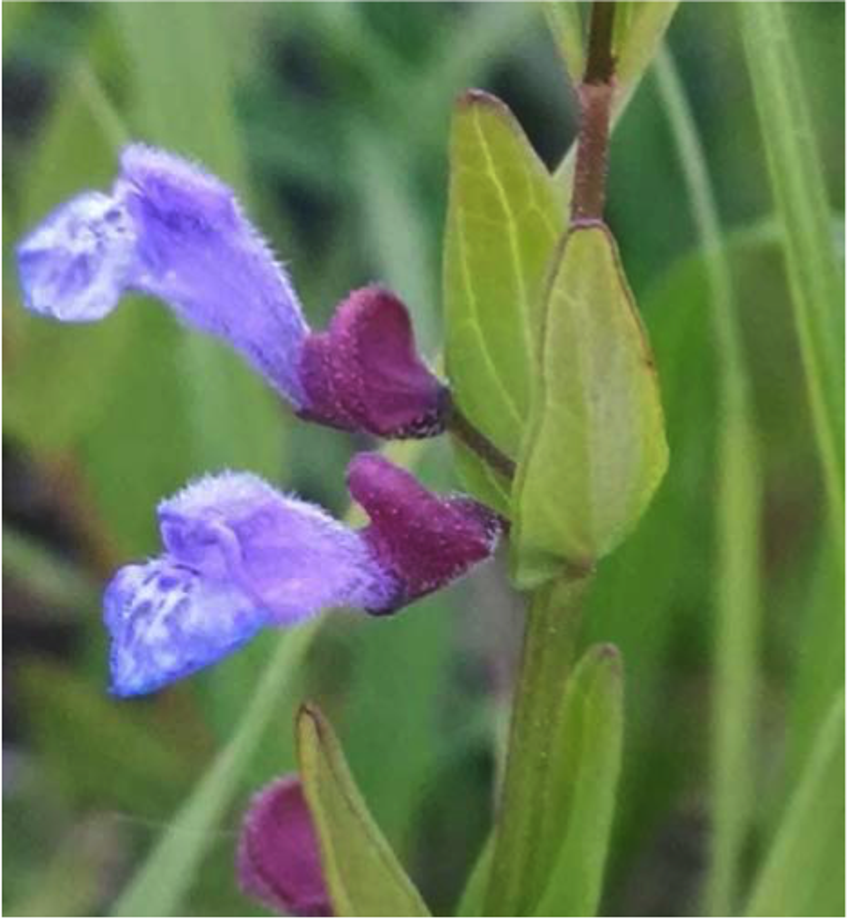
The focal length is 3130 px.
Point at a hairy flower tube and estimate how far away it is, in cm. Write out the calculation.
Position in the image: (227, 296)
Opposite edges: (57, 209), (445, 408)
Size in pixels = √((445 - 57)² + (408 - 209)²) = 436 px
Physical size ≈ 1.2 cm
Depth = focal length × physical size / size in pixels = 3130 × 1.2 / 436 = 8.6 cm
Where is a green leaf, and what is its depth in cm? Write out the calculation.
Position in the image: (496, 274)
Opposite edges: (496, 100), (496, 506)
Size in pixels = 506 - 100 = 406 px
Physical size ≈ 1.1 cm
Depth = focal length × physical size / size in pixels = 3130 × 1.1 / 406 = 8.5 cm
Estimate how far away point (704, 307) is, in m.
0.11
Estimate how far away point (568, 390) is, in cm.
8.0
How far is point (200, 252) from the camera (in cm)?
8.6
